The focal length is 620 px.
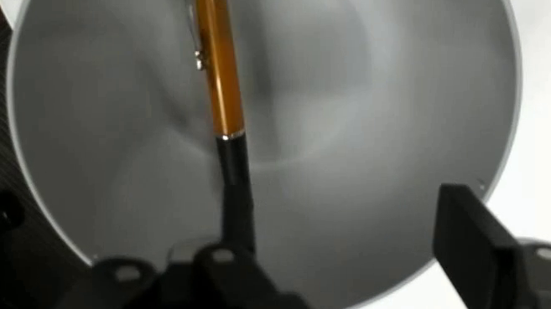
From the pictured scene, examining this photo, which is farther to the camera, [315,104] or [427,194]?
[315,104]

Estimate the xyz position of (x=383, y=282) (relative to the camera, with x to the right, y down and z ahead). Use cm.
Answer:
(4.0, 4.8, 23.5)

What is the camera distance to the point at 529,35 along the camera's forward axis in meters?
0.27

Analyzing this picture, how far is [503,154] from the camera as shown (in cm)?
21.0

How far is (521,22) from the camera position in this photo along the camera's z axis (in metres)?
0.27

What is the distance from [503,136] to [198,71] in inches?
4.77

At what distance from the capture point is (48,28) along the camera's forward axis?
0.609 feet

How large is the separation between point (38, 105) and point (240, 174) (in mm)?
93

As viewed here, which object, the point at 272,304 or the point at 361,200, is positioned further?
the point at 361,200

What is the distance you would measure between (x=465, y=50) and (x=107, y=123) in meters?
0.13

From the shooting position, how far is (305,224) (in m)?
0.27

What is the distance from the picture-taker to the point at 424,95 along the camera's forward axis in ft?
0.81

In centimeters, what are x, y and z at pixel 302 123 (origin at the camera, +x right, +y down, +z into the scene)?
(1.1, -1.4, 26.9)

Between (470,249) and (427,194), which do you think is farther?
(427,194)

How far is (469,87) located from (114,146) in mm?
133

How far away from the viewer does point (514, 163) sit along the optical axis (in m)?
0.30

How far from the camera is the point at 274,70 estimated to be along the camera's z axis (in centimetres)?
26.1
